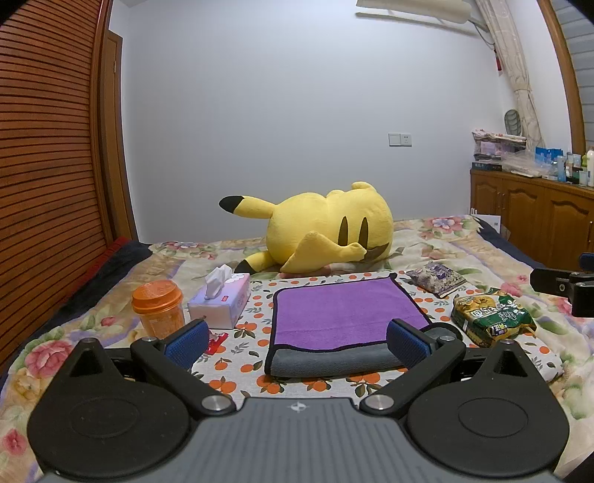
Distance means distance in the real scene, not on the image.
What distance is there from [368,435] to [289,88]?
193.1 centimetres

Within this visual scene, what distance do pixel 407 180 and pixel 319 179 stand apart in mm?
632

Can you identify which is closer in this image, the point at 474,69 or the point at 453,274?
the point at 453,274

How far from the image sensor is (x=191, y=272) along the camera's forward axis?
85.6cm

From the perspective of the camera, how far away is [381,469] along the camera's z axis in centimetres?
3.8

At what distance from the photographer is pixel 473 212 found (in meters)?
1.78

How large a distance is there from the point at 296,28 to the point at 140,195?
1.66m

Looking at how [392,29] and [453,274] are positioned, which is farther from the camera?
[392,29]

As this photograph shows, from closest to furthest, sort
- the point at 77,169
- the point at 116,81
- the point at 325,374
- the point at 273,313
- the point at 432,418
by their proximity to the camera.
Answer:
the point at 432,418 → the point at 325,374 → the point at 273,313 → the point at 77,169 → the point at 116,81

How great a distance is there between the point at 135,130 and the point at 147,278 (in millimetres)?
1524

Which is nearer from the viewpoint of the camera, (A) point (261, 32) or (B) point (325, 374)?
(B) point (325, 374)

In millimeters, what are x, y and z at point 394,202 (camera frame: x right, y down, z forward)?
(665, -388, 1851)

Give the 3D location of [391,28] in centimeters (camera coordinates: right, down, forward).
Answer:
(66.9, -168.2, 142.0)

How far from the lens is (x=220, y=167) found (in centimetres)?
175.2

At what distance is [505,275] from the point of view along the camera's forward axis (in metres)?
0.65

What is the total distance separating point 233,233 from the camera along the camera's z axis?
1.90 meters

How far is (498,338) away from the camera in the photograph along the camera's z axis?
14.05 inches

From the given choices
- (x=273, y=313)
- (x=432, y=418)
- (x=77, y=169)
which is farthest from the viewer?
(x=77, y=169)

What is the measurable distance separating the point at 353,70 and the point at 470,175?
1.16 metres

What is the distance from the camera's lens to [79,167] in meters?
0.67

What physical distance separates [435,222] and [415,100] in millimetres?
1104

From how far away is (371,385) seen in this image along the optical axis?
0.35m

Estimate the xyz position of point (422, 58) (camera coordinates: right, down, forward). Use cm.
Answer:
(90.2, -146.4, 149.6)
